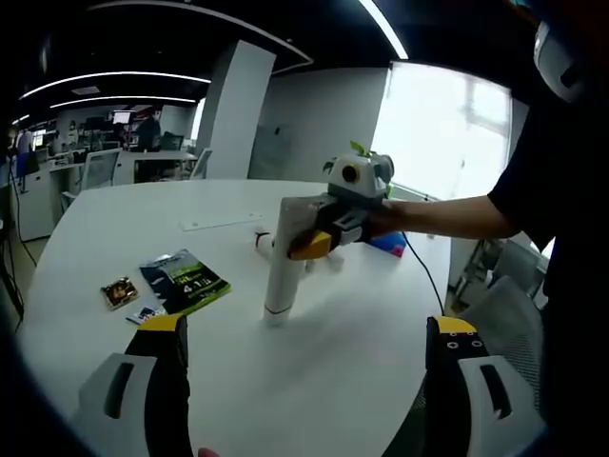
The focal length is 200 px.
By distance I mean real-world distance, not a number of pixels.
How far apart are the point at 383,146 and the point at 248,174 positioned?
8.958ft

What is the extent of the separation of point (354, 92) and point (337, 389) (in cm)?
318.5

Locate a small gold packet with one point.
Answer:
(119, 291)

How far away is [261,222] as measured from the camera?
612mm

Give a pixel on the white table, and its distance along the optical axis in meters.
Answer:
(343,352), 0.237 meters

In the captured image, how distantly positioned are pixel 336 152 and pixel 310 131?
618mm

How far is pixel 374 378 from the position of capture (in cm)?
19.9

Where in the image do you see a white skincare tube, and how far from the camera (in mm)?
(280, 276), 226 mm

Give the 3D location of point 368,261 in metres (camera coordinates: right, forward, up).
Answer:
(0.163, 0.522, -0.089)

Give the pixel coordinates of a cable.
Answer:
[429, 276]

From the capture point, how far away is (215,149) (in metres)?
2.522

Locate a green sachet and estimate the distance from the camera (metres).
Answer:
(186, 282), 0.283 metres

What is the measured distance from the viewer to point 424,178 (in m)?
2.099

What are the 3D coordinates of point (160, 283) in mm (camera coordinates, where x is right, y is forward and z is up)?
(-245, 257, -91)

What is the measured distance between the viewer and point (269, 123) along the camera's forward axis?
346.8 cm

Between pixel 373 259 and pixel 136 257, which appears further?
pixel 373 259

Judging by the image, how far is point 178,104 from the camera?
4.181 meters

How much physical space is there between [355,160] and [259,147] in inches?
153.96

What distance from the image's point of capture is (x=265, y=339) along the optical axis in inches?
9.27

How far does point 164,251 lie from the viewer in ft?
1.113

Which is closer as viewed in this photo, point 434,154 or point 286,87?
point 434,154

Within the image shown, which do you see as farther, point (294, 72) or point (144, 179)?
point (294, 72)
